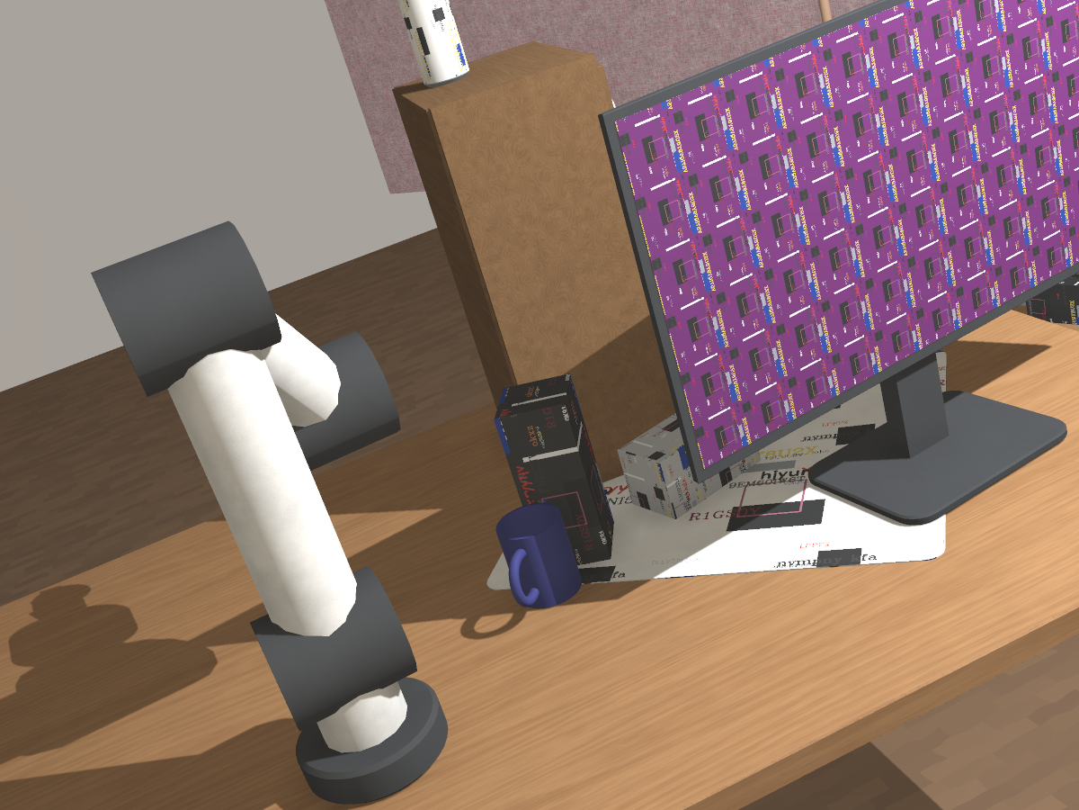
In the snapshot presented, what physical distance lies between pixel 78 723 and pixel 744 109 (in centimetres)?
89.5

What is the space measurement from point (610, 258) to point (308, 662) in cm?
56.2

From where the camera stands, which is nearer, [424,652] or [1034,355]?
[424,652]

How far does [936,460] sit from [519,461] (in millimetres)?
419

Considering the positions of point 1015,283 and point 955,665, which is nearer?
point 955,665

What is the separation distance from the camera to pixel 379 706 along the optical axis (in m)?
1.011

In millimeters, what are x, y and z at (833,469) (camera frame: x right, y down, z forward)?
(305, 67, 1258)

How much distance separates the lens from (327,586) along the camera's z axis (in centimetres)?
96.6

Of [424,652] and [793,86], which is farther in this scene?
[424,652]

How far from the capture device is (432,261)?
5.326 m

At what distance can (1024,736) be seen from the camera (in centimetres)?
189.5

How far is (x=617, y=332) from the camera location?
4.386 feet

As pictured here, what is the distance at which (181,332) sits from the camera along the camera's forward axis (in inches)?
34.13

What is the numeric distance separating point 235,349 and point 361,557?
1.785 ft

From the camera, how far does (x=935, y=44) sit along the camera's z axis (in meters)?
1.109

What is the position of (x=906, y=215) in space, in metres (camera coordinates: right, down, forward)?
(0.346, -0.178, 1.141)

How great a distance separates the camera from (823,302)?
1117 mm
